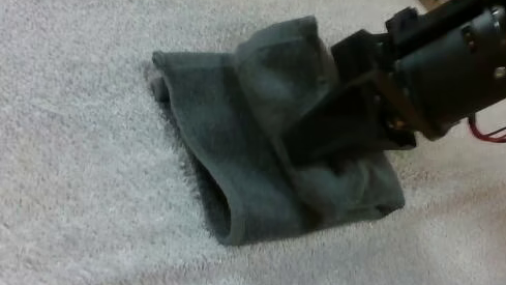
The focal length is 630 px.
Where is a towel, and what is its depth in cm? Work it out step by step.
Pixel: (235, 102)
Edges: (238, 49), (316, 229)
Size in the image = sqrt((316 - 238)^2 + (229 - 49)^2) = 196 px
Real size: about 12.9 cm
Distance = focal length * real size / size in the image = 630 * 12.9 / 196 = 41.5 cm
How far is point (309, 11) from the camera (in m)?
0.521
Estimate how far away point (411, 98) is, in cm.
33.8
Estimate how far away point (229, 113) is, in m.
0.411
